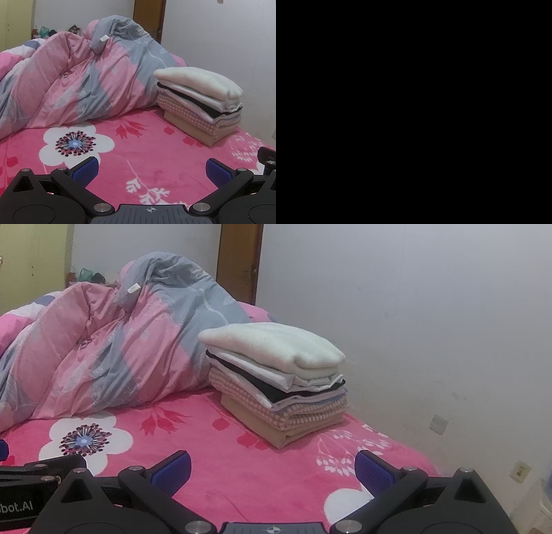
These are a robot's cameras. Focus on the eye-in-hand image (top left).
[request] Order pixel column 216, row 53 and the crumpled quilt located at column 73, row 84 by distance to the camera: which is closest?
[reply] That's the crumpled quilt located at column 73, row 84.
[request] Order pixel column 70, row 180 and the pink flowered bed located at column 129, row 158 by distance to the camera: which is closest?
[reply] That's pixel column 70, row 180.
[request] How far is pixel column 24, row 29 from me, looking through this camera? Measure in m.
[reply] Looks like 1.528 metres.
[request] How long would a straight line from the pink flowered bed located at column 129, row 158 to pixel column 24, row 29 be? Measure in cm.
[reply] Straight line: 209.7 centimetres.
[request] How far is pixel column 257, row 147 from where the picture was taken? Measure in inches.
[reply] 20.4 inches.
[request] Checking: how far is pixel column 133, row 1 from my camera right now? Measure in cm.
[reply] Looks like 244.2 centimetres.
